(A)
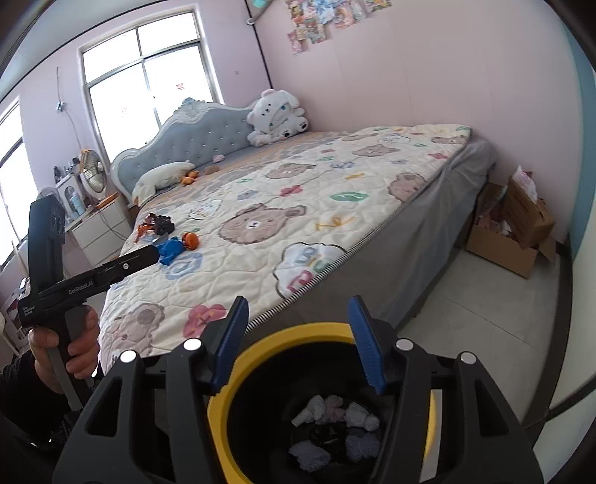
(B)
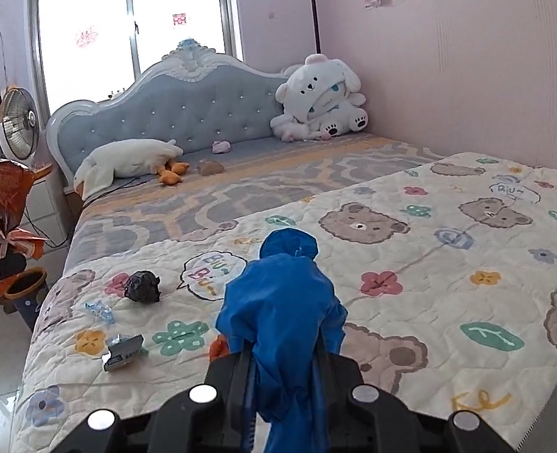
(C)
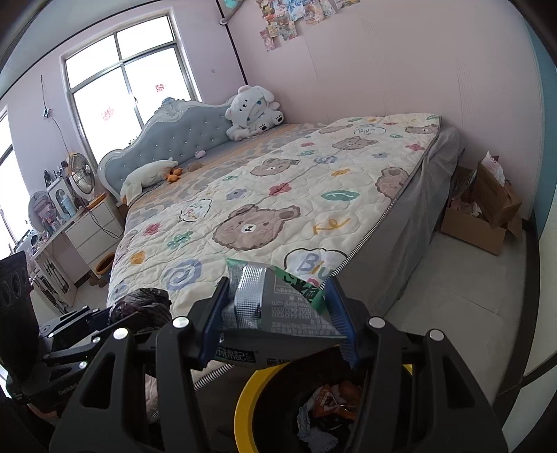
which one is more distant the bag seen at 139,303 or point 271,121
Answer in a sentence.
I think point 271,121.
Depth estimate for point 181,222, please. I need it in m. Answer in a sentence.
I'd estimate 0.724 meters.
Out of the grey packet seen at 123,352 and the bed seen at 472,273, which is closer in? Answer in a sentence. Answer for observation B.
That would be the grey packet.
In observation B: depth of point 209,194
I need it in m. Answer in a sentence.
Point 209,194 sits about 1.297 meters away.
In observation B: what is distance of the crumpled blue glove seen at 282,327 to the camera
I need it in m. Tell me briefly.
Maybe 0.097 meters.
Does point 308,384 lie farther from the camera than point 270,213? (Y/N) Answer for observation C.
N.
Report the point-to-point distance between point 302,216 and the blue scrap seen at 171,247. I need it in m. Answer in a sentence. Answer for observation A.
That's roughly 0.354 meters.
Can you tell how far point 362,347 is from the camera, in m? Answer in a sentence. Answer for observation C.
That's 0.068 meters.
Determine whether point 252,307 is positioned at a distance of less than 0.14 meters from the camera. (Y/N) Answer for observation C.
Y.
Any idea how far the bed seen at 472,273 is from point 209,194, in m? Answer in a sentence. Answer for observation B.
I get 0.999 meters.
